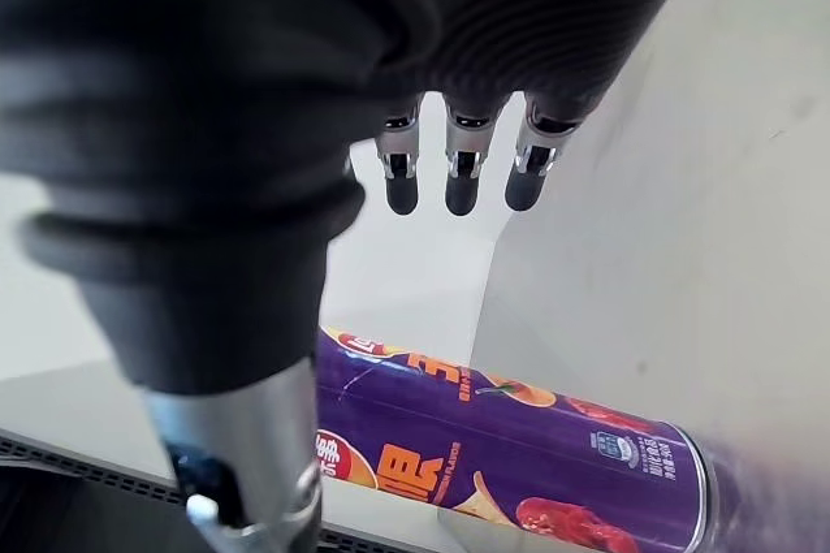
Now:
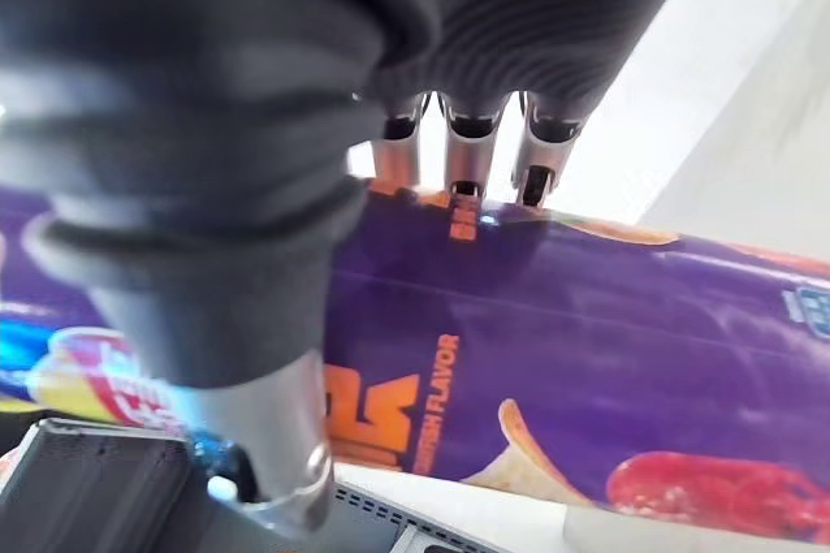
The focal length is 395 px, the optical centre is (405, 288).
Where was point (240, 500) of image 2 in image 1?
on the gripper
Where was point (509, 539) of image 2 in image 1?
[384, 527]
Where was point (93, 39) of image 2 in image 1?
on the gripper
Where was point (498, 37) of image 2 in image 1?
on the gripper
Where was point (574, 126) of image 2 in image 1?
on the gripper
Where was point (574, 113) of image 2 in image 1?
on the gripper
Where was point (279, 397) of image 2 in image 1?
on the gripper
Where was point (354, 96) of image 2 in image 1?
on the gripper
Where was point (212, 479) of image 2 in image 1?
on the gripper
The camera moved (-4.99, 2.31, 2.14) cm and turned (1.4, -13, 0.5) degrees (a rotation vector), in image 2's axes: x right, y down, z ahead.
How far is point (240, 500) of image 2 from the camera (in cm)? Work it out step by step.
In image 1: it moves with the camera, so can't triangulate
Depth: about 7.7 cm
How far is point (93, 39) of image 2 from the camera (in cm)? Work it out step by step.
In image 1: it moves with the camera, so can't triangulate
Depth: about 3.7 cm
